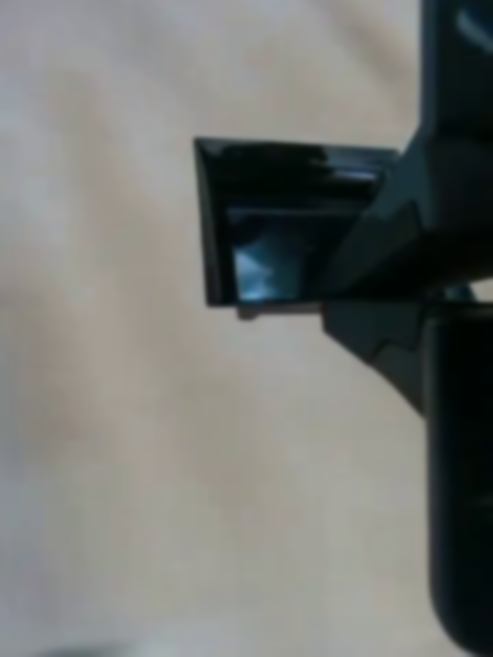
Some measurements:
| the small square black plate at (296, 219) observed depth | 12.1 centimeters |
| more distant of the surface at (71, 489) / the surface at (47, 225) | The surface at (47, 225) |
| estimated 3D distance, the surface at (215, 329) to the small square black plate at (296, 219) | 10.7 centimeters |
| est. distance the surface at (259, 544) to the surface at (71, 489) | 11.1 centimeters |
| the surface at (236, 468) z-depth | 20.2 centimeters |
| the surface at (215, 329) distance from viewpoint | 22.0 centimeters |
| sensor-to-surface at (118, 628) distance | 21.0 centimeters |
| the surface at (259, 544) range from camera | 19.0 centimeters |
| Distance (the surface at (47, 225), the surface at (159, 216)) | 8.6 centimeters |
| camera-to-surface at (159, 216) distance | 24.8 centimeters |
